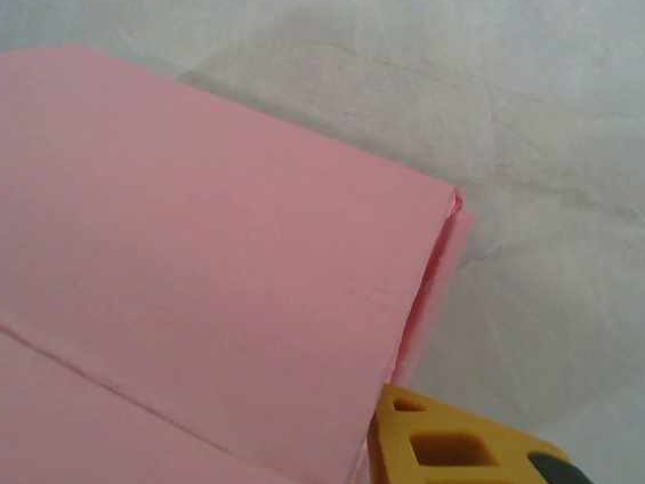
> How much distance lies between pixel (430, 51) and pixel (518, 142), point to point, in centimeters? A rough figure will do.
~6 cm
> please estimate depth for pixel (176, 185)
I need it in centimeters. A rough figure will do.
The depth is 12 cm.
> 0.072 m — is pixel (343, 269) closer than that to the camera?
No
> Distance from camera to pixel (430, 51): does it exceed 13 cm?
Yes
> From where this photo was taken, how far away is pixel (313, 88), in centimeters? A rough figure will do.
About 19 cm from the camera.
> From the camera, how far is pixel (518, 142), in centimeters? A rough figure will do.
18 cm, roughly.
